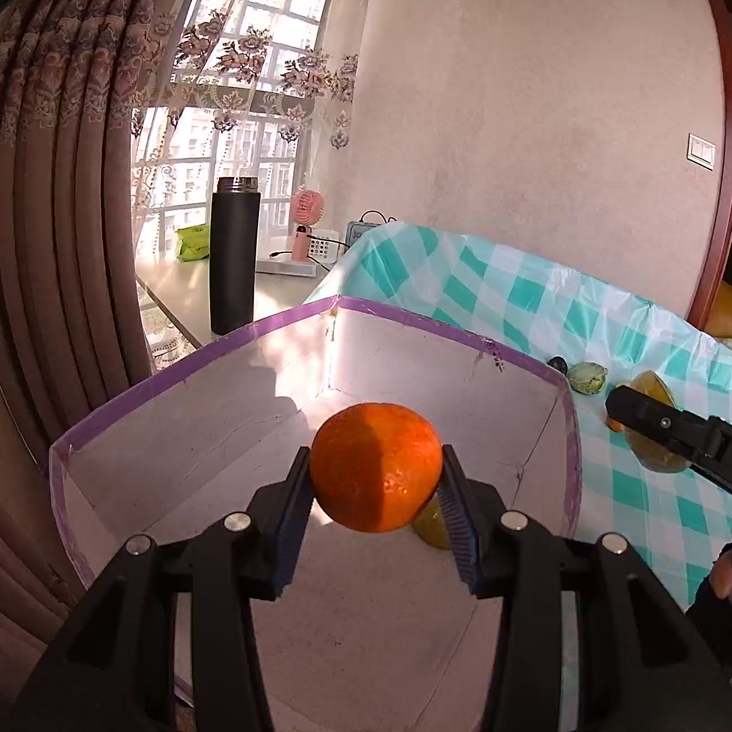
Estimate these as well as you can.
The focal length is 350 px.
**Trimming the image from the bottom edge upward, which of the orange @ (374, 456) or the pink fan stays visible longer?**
The pink fan.

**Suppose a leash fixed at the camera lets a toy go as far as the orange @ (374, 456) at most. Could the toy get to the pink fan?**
No.

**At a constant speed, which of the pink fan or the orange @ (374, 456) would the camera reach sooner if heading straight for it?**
The orange.

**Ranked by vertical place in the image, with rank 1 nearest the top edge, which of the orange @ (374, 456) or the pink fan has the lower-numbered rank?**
The pink fan.

